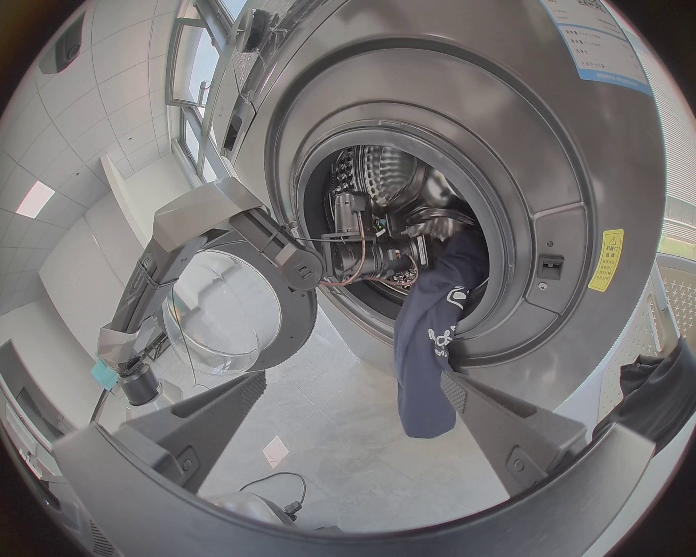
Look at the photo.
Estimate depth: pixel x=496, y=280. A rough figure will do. Around 152 mm.
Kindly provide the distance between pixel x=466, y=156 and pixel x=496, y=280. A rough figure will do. Around 115 mm.
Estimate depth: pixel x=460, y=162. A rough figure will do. Around 114 mm.
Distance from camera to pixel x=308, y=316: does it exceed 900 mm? No.
